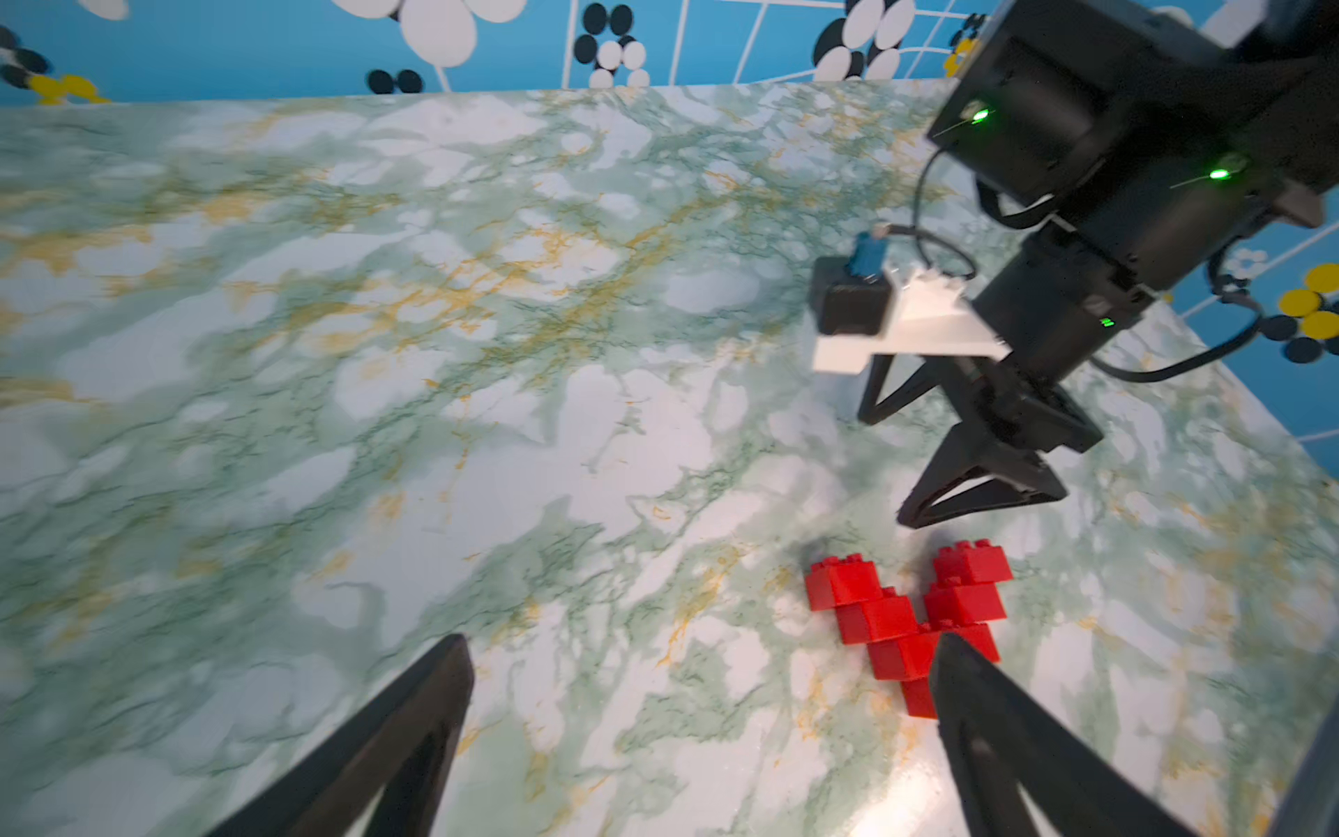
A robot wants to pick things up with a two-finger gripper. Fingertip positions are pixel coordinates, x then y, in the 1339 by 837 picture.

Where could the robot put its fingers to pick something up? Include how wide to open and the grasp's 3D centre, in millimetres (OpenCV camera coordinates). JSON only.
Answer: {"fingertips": [[822, 670], [891, 571]], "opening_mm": 77, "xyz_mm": [100, 126, 281]}

